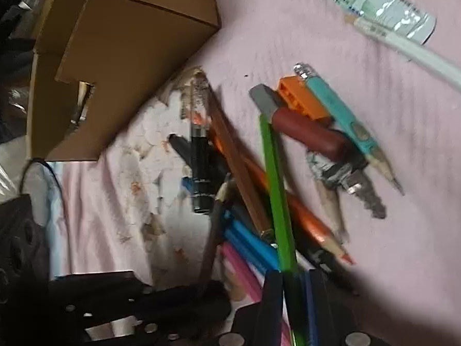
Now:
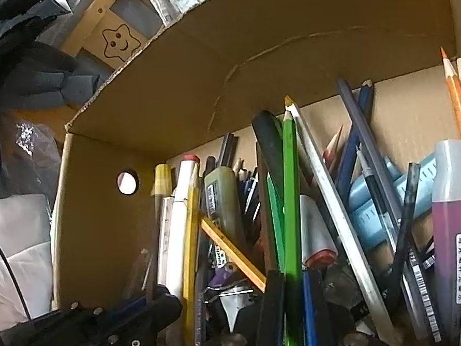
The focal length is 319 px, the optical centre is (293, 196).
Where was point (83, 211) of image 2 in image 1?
[43, 89]
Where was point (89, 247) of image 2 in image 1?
[47, 105]
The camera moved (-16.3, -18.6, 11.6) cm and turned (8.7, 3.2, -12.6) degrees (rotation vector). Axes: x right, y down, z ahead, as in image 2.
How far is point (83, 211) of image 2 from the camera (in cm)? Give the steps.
In image 1: (43, 89)
Lens distortion: too large to triangulate
Depth ~ 21.2 cm
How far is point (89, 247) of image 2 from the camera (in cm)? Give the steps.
In image 1: (47, 105)
Lens distortion: too large to triangulate
Depth ~ 21.0 cm
